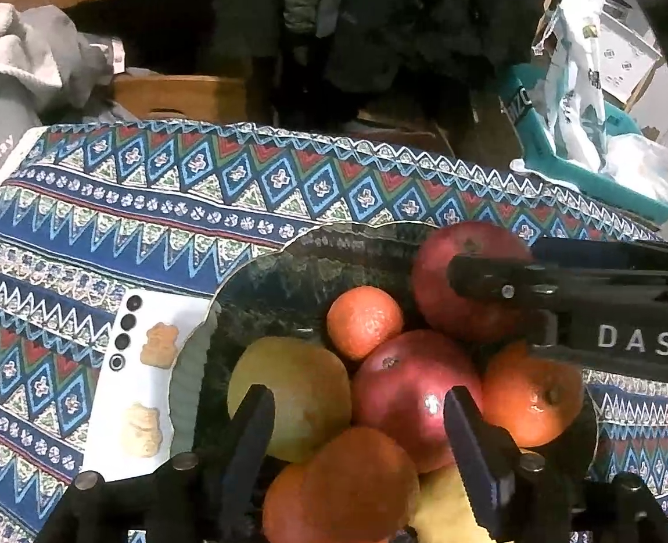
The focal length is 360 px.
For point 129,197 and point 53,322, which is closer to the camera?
point 53,322

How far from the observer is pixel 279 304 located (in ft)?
0.775

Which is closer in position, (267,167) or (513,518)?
(513,518)

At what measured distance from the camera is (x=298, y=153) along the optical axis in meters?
0.283

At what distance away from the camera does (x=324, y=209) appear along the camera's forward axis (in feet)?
0.902

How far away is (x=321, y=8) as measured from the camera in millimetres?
375

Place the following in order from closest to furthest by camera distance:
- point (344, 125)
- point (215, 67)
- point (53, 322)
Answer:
point (53, 322) < point (215, 67) < point (344, 125)

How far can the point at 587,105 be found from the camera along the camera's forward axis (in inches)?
15.70

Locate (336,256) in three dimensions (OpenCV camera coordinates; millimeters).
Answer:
(1, -10, 240)

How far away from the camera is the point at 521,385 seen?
156 mm

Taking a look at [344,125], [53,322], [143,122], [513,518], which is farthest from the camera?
[344,125]

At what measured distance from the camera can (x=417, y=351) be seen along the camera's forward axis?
0.167 meters

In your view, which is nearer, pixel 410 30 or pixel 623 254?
pixel 623 254

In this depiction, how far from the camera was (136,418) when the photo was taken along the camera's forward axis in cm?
18.3

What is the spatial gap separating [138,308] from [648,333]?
0.265m

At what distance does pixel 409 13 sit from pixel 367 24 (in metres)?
0.063

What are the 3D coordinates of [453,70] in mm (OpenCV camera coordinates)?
(183, -324, 478)

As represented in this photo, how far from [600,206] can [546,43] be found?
32.1 centimetres

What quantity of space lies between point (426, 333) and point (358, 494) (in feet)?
0.294

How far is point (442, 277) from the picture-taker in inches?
6.72

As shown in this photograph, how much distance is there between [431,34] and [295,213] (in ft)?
1.334

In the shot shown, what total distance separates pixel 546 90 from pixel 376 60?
27.5 cm

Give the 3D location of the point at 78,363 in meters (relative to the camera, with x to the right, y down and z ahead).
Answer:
(-0.183, 0.060, 0.199)
